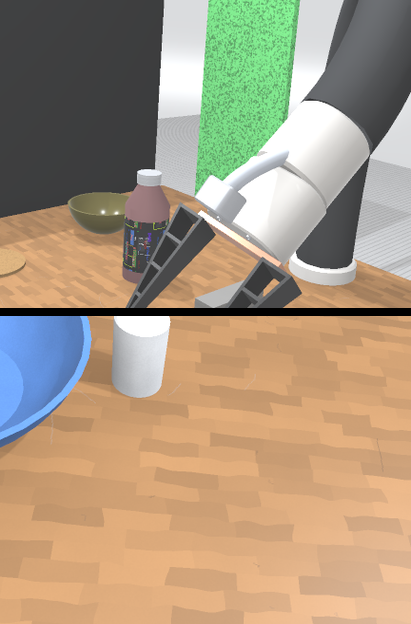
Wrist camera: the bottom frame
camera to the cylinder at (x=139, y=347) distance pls 0.24 metres.
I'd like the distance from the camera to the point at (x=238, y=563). 0.22 metres.
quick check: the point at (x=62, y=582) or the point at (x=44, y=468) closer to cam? The point at (x=62, y=582).
